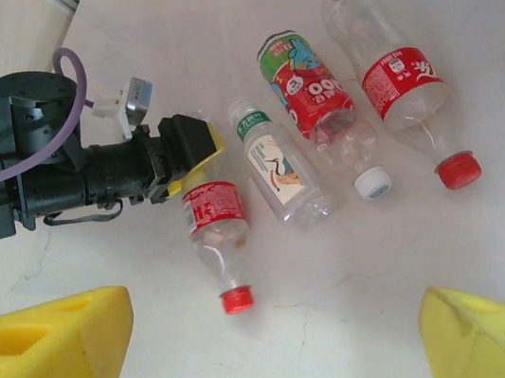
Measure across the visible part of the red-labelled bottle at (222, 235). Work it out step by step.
Real size ≈ 5.7 cm
Edges: (193, 244), (248, 229)
Size in pixels = √((248 − 193)² + (244 − 229)²) = 57 px
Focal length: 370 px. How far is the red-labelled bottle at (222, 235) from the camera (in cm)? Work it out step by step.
Distance = focal length × real size / size in pixels = 370 × 5.7 / 57 = 37.0 cm
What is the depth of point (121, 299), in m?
0.089
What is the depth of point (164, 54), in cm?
59.3
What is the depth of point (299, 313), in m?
0.361
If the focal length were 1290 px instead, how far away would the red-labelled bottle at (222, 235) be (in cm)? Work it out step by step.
Distance = focal length × real size / size in pixels = 1290 × 5.7 / 57 = 129.0 cm
